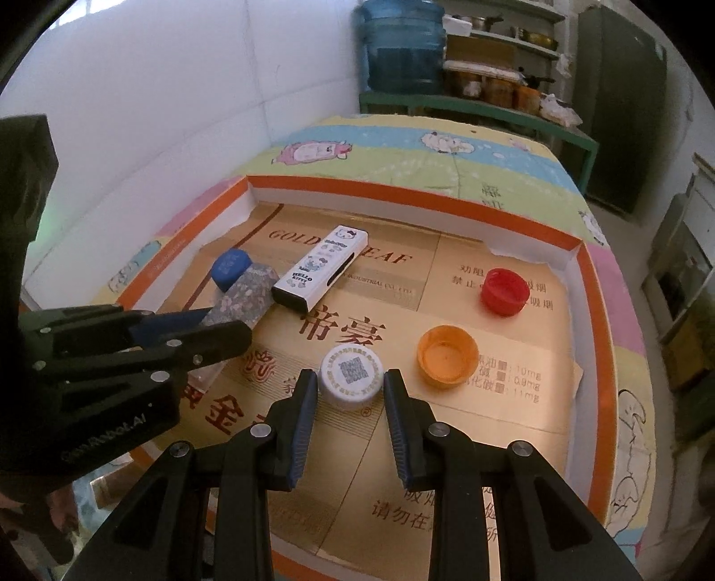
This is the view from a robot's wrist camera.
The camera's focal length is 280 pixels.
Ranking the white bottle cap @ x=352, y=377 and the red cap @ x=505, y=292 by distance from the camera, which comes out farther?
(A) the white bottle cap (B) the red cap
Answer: (B)
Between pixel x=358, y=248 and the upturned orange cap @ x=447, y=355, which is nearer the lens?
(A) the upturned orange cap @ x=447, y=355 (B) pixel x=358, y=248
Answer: (A)
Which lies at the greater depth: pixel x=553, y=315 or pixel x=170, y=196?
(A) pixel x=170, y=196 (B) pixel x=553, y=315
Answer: (A)
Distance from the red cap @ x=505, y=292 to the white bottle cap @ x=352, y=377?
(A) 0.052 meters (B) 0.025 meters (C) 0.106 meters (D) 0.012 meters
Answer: (C)
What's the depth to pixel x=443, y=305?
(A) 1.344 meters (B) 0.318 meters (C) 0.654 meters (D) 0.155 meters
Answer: (D)
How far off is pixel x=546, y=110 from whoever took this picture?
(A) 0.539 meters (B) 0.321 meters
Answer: (A)
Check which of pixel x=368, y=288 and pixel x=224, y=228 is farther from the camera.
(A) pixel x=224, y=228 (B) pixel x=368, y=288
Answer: (A)
